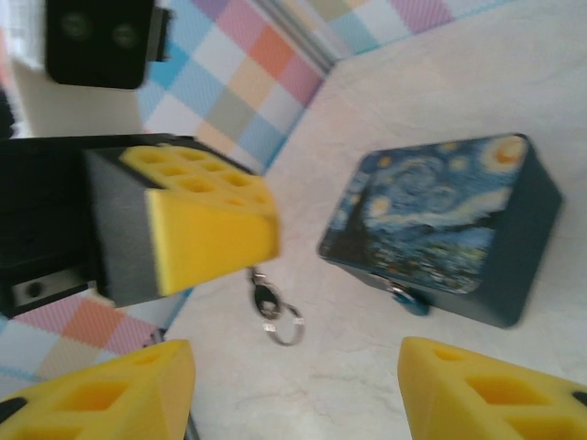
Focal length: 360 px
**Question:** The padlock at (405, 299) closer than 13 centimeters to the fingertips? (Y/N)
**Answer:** N

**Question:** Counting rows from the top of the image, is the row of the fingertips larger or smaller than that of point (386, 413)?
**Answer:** The row number is smaller for the fingertips.

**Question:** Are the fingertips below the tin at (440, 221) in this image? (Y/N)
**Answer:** Y.

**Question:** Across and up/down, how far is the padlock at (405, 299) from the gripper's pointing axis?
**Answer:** It's 0.100 meters to the right and 0.128 meters down.

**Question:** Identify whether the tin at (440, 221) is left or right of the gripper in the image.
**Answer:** Right, as far as I can tell.

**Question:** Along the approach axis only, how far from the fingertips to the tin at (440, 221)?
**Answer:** Approximately 0.176 meters.

